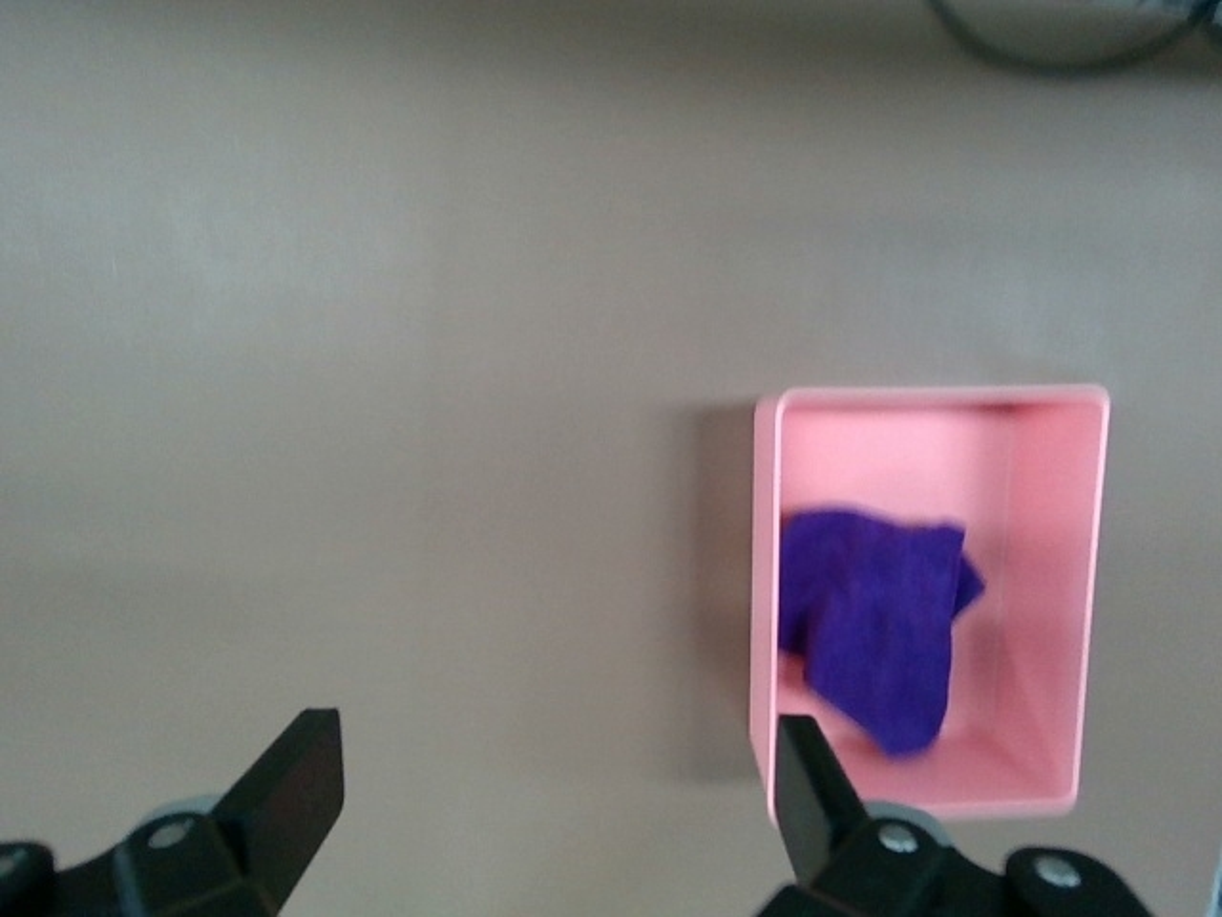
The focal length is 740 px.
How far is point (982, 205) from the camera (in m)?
0.596
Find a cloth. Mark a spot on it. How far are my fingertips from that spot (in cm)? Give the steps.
Where the fingertips would meet: pixel (567, 730), depth ≈ 16.4 cm
Cloth: pixel (873, 629), depth ≈ 60.8 cm
Forward = object depth − fingertip depth = 60.8 − 16.4 = 44.4 cm
Right of the fingertips ≈ 22.3 cm
Down from the fingertips ≈ 7.9 cm
Distance = √(forward² + right² + down²) = √(44.4² + 22.3² + 7.9²) = 50.3 cm
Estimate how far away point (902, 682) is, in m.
0.615
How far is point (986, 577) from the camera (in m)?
0.643
